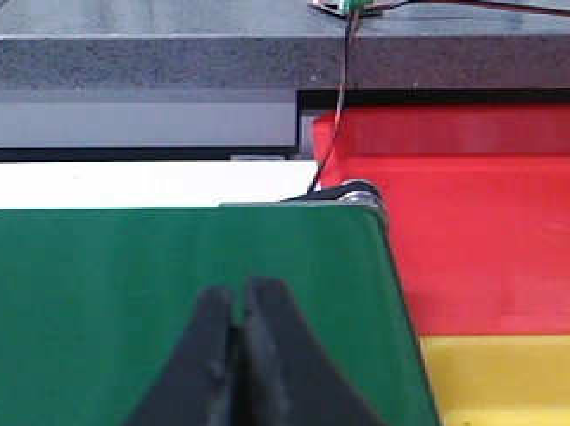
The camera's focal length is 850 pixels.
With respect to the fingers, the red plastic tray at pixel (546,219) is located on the right.
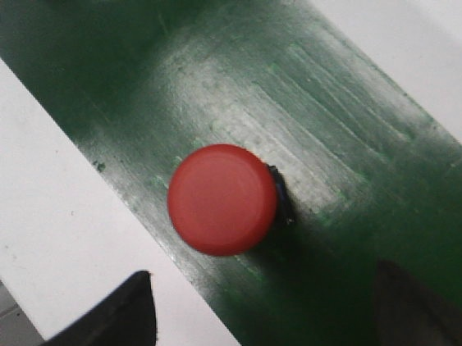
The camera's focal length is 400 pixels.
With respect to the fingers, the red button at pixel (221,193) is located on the left.
